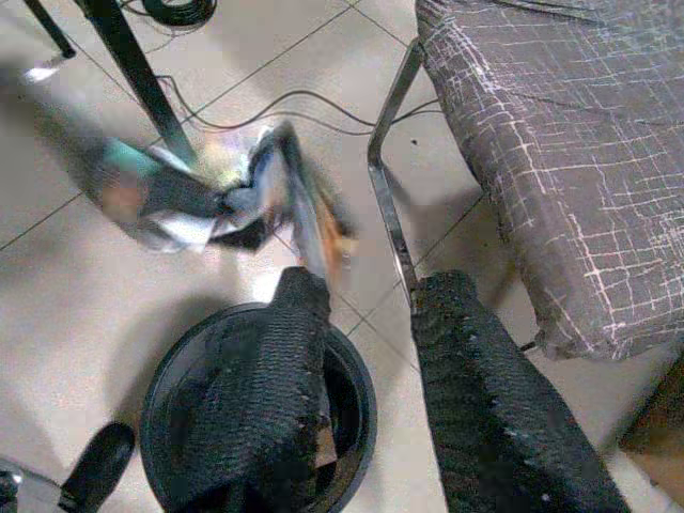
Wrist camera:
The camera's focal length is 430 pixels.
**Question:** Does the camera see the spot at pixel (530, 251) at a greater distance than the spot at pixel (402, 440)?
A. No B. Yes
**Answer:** A

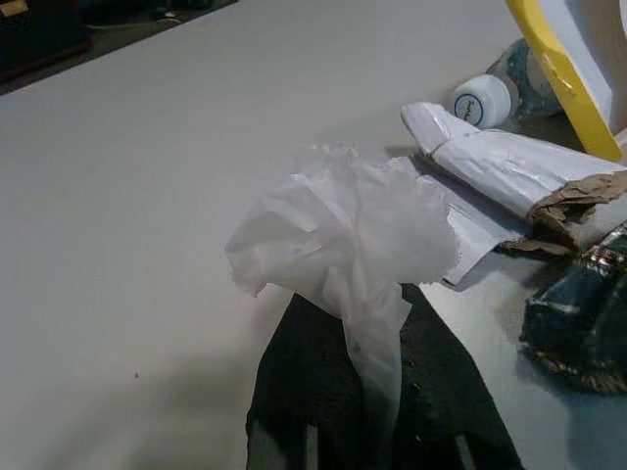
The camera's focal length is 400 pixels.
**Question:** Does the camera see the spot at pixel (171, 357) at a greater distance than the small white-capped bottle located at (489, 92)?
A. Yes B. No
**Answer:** B

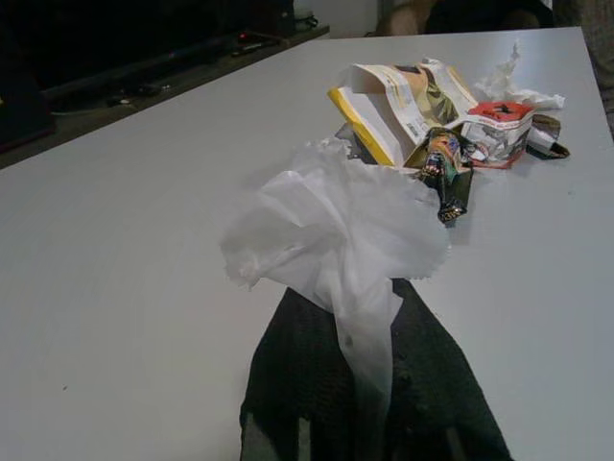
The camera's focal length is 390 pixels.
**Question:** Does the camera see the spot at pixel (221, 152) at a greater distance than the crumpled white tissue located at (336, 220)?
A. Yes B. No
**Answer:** A

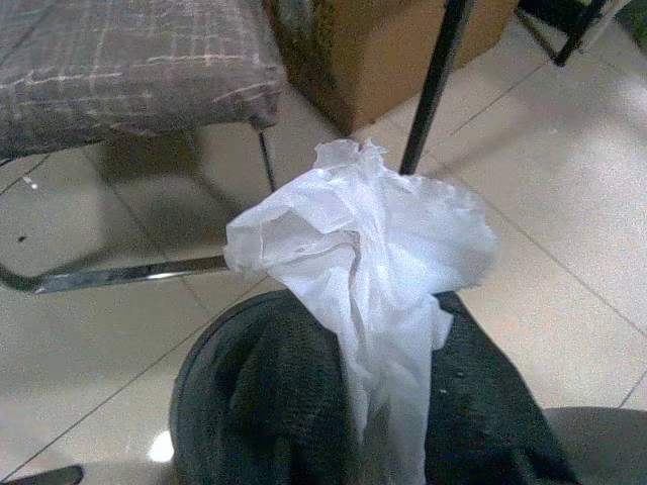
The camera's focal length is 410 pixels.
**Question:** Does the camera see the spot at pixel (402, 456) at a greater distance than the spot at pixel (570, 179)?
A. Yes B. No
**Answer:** B

